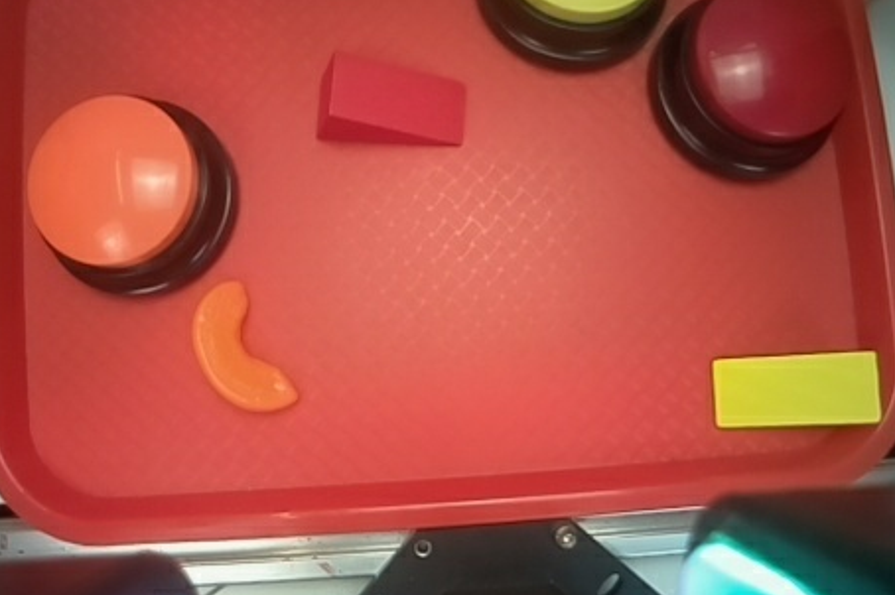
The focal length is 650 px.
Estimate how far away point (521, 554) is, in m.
0.27
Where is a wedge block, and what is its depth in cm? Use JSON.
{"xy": [391, 101], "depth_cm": 27.2}
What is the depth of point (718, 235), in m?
0.29
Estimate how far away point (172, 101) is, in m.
0.29
